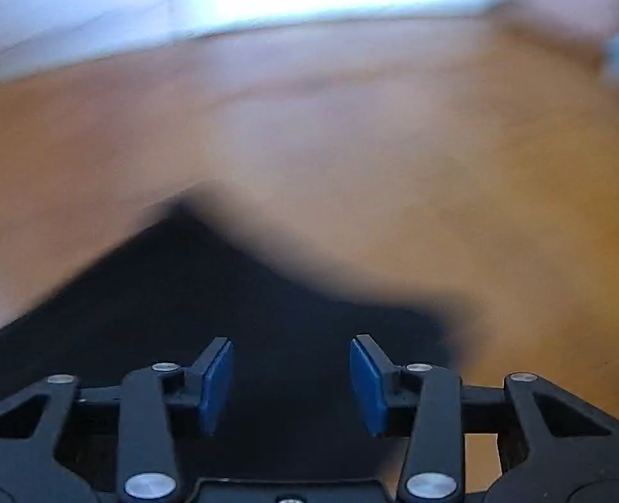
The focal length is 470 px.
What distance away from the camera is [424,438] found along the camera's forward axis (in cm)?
7.0

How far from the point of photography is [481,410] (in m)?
0.086

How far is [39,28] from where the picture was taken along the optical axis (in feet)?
2.110

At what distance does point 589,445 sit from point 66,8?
2.776 feet

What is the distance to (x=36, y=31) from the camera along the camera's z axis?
644 mm

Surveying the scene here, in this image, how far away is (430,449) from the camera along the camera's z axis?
0.067 m

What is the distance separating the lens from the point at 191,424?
8.9 cm

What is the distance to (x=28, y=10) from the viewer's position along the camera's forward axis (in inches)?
24.32

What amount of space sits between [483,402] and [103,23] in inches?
31.93

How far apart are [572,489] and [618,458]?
0.012 metres

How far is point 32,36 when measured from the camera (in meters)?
0.647

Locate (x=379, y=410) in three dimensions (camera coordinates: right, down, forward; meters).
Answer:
(0.015, 0.033, 0.094)

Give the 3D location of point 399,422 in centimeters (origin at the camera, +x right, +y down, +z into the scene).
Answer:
(1.9, 3.5, 9.2)

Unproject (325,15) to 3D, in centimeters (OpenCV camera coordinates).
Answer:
(3.2, -42.2, 78.2)

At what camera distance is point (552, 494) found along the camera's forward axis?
5.3 cm
